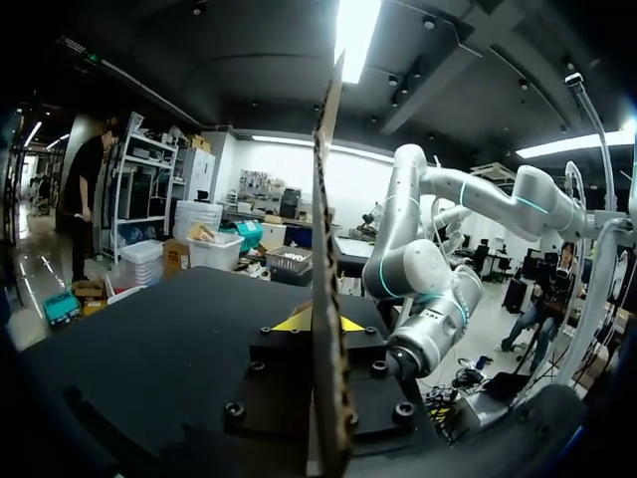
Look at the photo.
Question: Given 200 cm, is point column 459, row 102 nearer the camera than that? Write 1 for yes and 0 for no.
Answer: 0

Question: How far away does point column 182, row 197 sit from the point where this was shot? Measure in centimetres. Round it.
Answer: 330

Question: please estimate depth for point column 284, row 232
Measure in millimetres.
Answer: 3752

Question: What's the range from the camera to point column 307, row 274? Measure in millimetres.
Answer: 1320

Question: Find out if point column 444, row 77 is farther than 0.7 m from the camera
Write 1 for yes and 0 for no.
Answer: 1

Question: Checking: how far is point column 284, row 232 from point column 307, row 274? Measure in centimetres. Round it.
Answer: 251

